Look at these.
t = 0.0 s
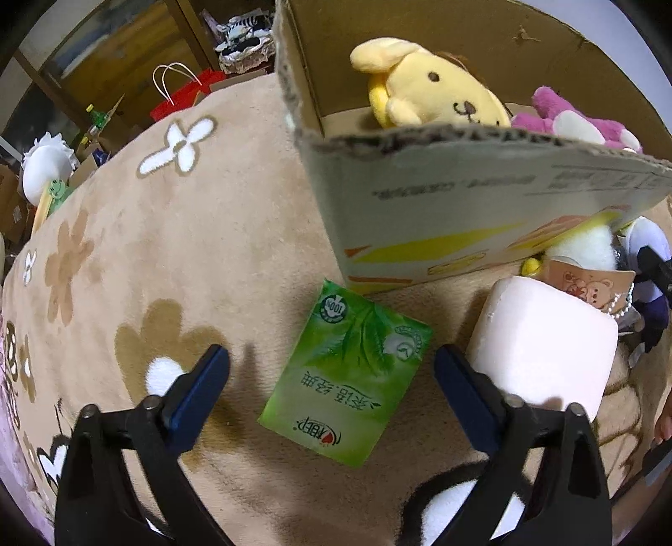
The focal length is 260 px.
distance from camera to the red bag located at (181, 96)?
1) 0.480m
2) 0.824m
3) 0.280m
1
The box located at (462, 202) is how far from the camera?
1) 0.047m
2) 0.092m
1
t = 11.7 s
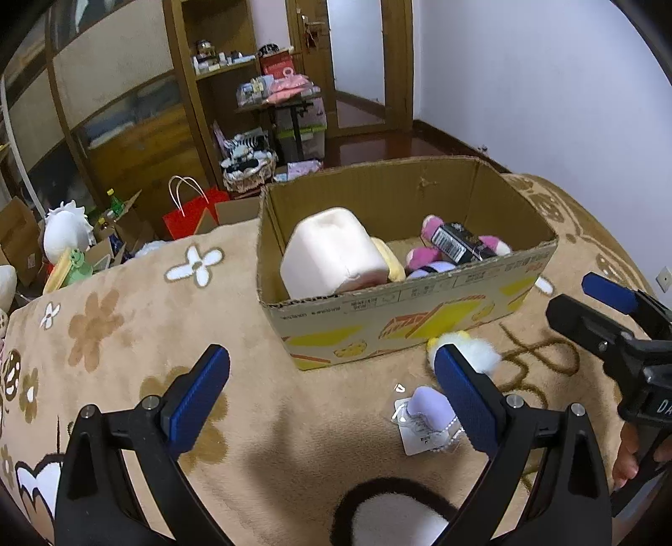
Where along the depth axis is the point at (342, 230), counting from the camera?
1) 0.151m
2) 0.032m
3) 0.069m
1
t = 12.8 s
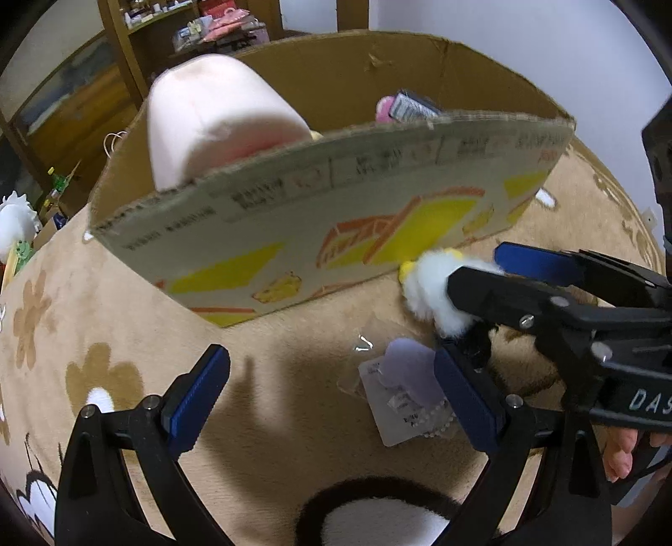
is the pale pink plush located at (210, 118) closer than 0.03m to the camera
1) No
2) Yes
1
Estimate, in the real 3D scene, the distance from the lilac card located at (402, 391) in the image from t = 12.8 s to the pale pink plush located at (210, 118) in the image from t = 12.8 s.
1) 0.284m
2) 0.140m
2
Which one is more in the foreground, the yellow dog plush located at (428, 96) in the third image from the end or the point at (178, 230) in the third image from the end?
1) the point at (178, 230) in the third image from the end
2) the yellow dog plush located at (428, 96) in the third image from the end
2
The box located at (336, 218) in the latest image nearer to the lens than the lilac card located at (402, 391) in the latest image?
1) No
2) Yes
2
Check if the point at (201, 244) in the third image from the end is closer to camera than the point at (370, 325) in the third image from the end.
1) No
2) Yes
1
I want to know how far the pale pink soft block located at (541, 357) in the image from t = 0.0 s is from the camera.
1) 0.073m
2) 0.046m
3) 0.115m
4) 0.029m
1
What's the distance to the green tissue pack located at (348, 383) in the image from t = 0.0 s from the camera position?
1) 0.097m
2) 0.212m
1
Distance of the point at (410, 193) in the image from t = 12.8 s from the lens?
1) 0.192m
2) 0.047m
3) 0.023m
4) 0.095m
4
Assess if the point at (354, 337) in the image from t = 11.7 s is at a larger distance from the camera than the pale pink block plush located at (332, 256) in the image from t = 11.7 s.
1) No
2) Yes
2
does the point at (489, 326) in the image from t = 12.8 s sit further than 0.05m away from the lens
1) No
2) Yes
2
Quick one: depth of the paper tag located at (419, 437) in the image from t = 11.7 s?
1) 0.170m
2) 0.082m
1
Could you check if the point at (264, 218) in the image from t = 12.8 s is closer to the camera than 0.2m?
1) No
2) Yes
2
